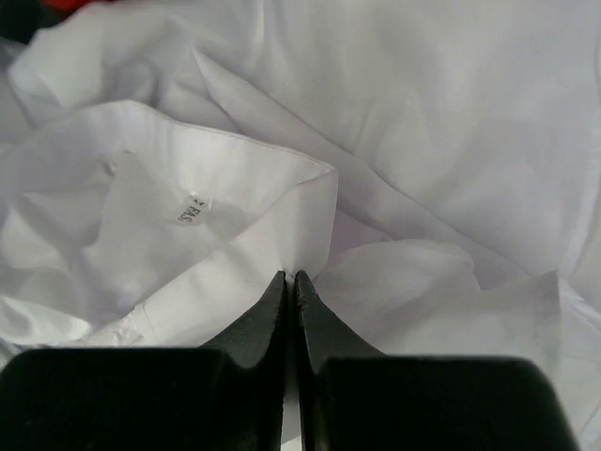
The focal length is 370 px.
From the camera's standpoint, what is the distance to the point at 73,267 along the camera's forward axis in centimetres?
19.6

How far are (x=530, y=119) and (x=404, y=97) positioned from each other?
68 millimetres

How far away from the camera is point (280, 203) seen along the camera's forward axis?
0.489 ft

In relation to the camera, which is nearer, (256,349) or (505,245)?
(256,349)

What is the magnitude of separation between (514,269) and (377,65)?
138mm

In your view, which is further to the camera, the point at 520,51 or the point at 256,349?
the point at 520,51

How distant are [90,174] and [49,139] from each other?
0.089 ft

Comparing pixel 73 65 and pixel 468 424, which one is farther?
pixel 73 65

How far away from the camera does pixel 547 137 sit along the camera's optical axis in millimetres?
196

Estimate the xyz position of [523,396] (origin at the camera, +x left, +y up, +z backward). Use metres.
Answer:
(-0.020, -0.015, -0.032)

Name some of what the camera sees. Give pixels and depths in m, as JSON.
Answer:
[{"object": "shirt", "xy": [423, 122], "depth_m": 0.207}]

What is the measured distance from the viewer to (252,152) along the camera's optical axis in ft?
0.606

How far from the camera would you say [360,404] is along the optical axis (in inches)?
1.24

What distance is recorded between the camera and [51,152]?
0.204 meters

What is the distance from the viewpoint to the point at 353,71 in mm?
208

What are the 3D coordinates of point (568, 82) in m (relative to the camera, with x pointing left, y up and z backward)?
(-0.137, 0.075, -0.186)

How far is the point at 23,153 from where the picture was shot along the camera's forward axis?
0.646 feet

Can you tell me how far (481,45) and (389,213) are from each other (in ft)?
0.329
